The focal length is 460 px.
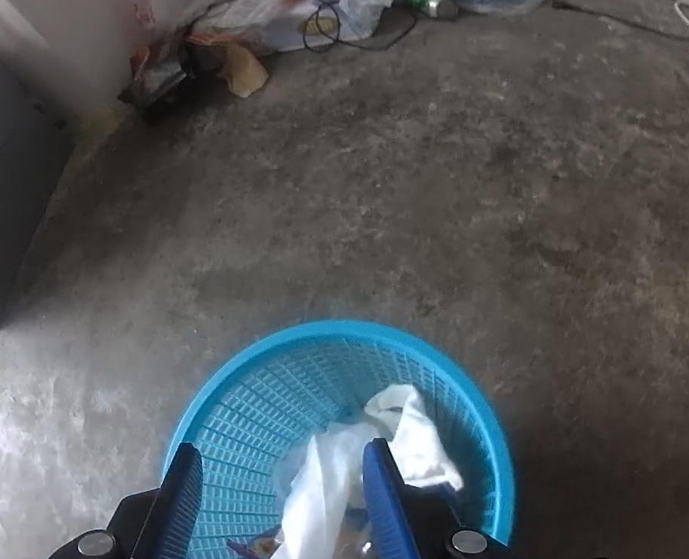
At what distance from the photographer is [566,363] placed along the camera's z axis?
457 mm

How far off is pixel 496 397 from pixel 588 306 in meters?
0.155

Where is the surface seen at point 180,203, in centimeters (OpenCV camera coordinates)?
(-28.1, -13.7, 76.3)

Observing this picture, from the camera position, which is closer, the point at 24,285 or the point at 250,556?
the point at 250,556

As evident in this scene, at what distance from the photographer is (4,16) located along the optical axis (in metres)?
0.702

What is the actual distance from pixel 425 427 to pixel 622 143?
0.544 metres

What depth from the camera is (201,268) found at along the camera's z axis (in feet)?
2.204

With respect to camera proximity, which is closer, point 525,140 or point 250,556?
point 250,556

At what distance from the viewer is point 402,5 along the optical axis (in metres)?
0.867

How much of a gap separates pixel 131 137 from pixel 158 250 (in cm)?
40.0

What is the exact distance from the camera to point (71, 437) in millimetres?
591

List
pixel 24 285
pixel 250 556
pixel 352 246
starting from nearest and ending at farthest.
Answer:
1. pixel 250 556
2. pixel 352 246
3. pixel 24 285

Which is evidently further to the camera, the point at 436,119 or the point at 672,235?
the point at 436,119

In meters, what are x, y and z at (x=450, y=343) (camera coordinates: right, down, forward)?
(0.120, 0.069, 0.507)

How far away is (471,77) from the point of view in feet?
2.355

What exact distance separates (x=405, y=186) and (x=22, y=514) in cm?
78.7

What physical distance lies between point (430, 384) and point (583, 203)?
39.1 centimetres

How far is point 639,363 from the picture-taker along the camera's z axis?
1.413 feet

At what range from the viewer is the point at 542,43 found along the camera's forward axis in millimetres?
727

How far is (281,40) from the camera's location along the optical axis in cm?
87.0

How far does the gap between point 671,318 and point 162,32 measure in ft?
3.677

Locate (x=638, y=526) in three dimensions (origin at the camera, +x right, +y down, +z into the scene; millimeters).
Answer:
(308, 229, 347)

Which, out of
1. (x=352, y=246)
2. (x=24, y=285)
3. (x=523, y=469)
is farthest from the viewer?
(x=24, y=285)
